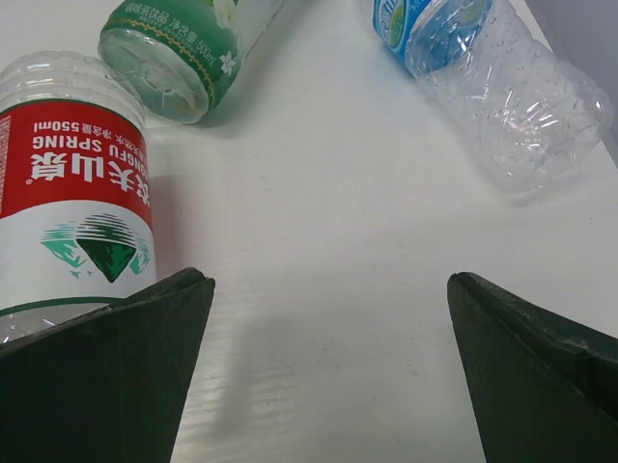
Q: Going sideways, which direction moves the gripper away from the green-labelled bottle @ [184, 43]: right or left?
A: Right.
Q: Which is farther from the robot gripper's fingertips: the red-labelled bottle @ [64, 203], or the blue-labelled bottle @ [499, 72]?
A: The blue-labelled bottle.
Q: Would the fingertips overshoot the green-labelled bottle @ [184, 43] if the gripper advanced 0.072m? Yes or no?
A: No.
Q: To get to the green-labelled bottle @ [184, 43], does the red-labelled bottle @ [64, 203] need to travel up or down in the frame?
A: Up.
